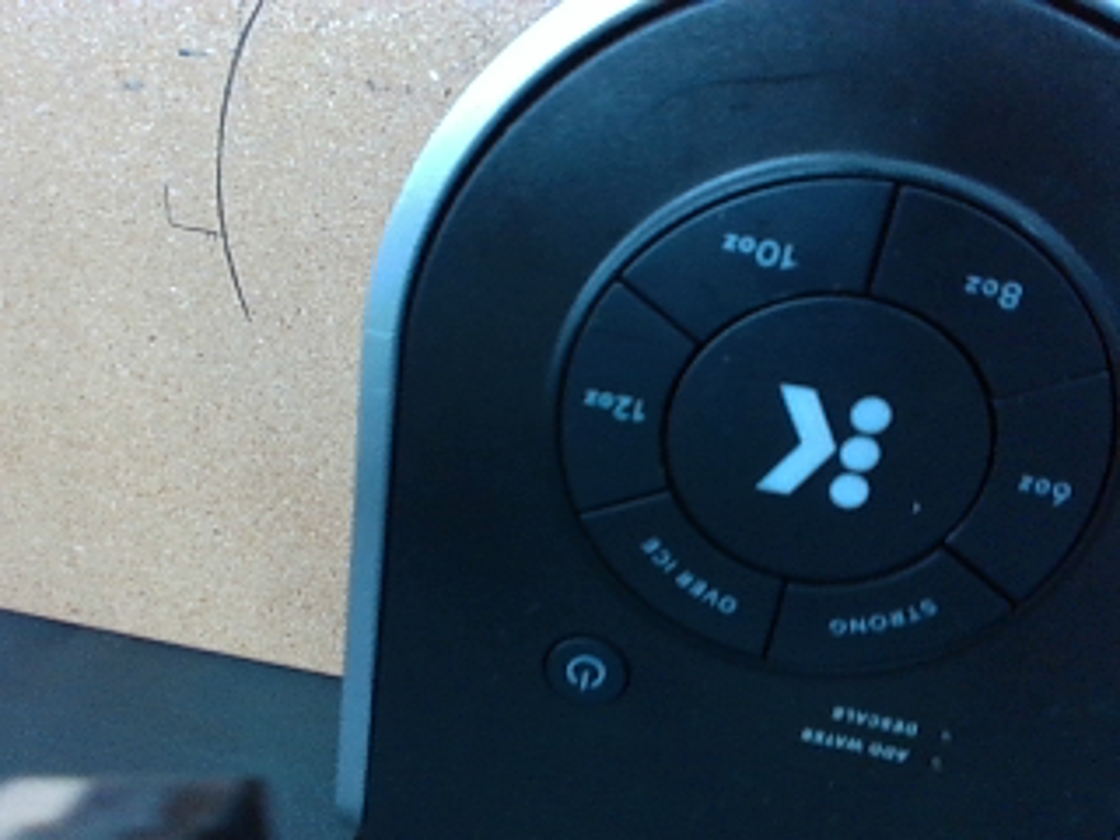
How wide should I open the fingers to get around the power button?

1.1 cm

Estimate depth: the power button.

15.3 cm

